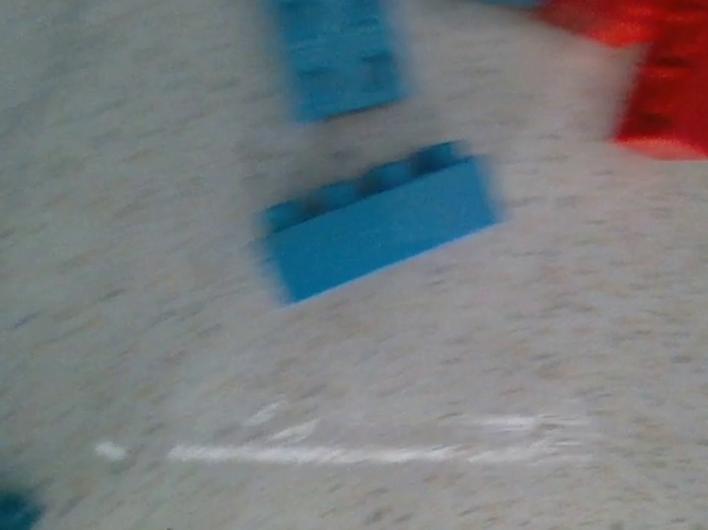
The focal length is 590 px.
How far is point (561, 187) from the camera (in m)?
0.192
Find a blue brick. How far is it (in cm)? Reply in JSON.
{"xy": [378, 222], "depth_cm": 15.2}
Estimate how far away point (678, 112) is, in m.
0.161
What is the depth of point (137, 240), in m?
0.170
